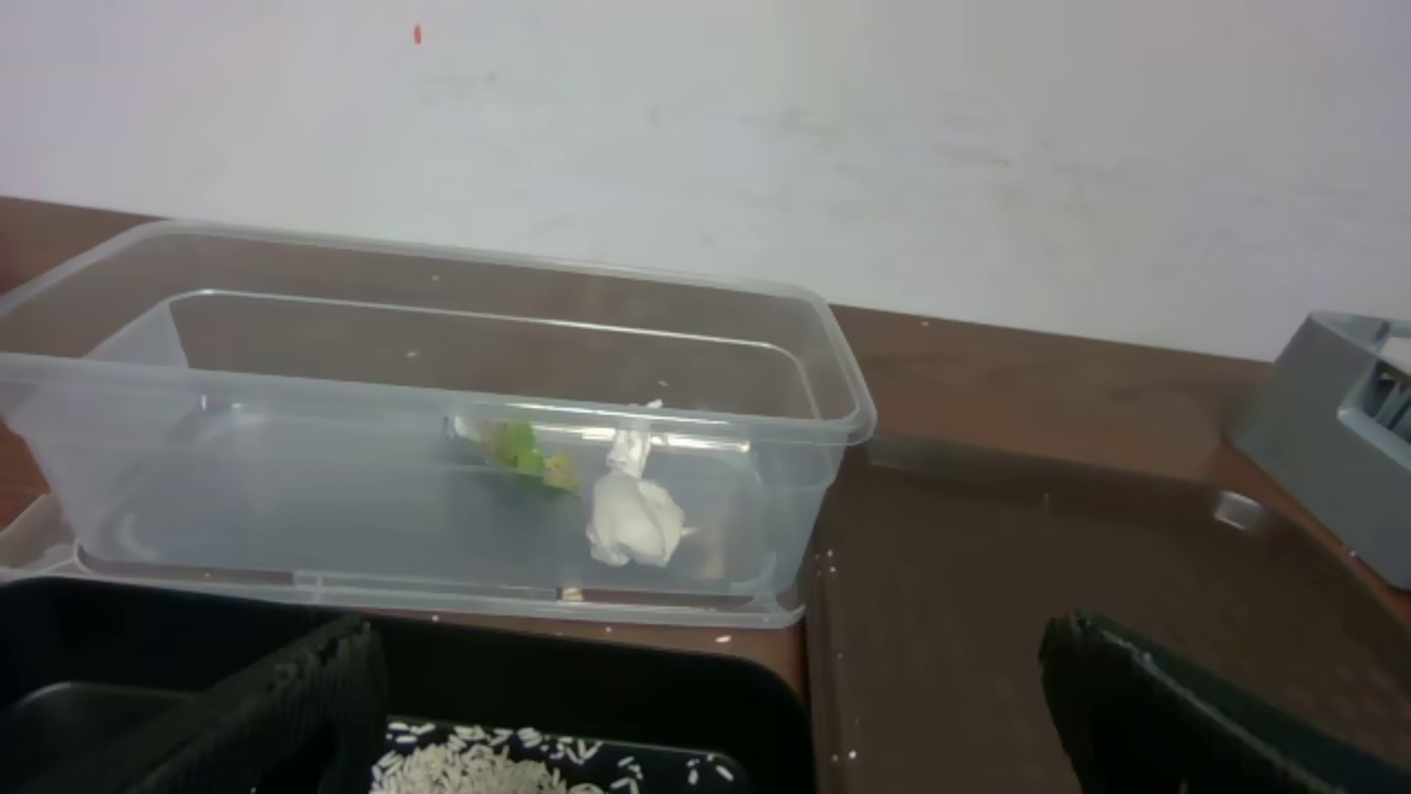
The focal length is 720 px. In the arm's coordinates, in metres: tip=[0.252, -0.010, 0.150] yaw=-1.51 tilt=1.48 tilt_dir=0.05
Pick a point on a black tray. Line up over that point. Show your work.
Black tray: pixel (115, 647)
Where the gripper would land: below the image
Offset right in the image ≈ -0.179 m
Offset up in the image ≈ 0.098 m
Image right, in the arm's axes = (cos(yaw), sin(yaw)) = (cos(-1.51), sin(-1.51)) = (0.061, -0.998)
Image up, in the arm's axes = (-sin(yaw), cos(yaw)) = (0.998, 0.061)
Move = offset right * image right + offset up * image up = -0.179 * (0.061, -0.998) + 0.098 * (0.998, 0.061) = (0.087, 0.185) m
New position = tip + move = (0.252, -0.010) + (0.087, 0.185) = (0.339, 0.175) m
Length of the move = sqrt(0.087^2 + 0.185^2) = 0.204 m
Lined up already (within 0.02 m)? 0.204 >= 0.02, so no
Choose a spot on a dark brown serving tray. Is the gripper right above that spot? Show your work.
Dark brown serving tray: pixel (977, 541)
Where the gripper would land: below the image
Offset right in the image ≈ 0.170 m
Offset up in the image ≈ 0.220 m
Image right, in the arm's axes = (cos(yaw), sin(yaw)) = (cos(-1.51), sin(-1.51)) = (0.061, -0.998)
Image up, in the arm's axes = (-sin(yaw), cos(yaw)) = (0.998, 0.061)
Move = offset right * image right + offset up * image up = 0.170 * (0.061, -0.998) + 0.220 * (0.998, 0.061) = (0.230, -0.156) m
New position = tip + move = (0.252, -0.010) + (0.230, -0.156) = (0.482, -0.166) m
Length of the move = sqrt(0.230^2 + (-0.156)^2) = 0.278 m
Lined up (within 0.02 m)? 0.278 >= 0.02, so no
